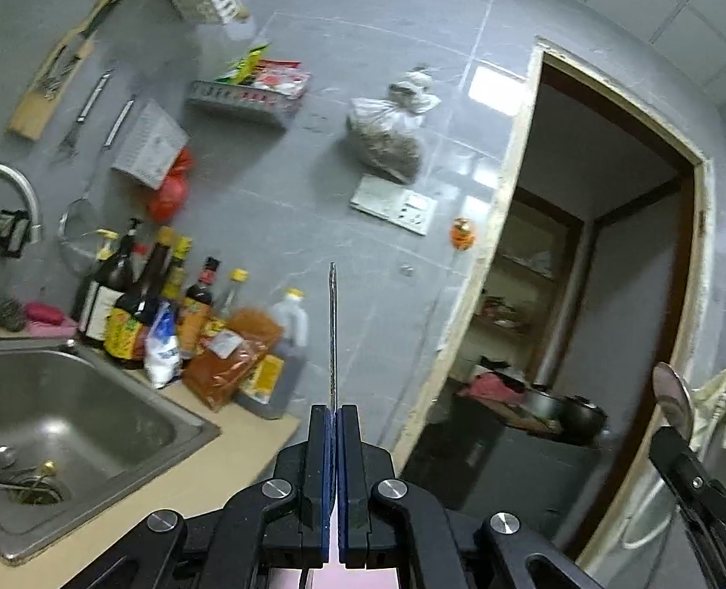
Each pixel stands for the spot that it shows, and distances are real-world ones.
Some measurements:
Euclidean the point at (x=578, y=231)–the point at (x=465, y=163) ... 1.64 m.
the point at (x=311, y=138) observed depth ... 0.80 m.
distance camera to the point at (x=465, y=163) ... 0.79 m.
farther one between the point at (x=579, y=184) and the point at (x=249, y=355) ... The point at (x=579, y=184).
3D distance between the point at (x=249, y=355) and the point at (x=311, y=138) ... 0.52 m.
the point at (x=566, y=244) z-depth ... 2.02 m.
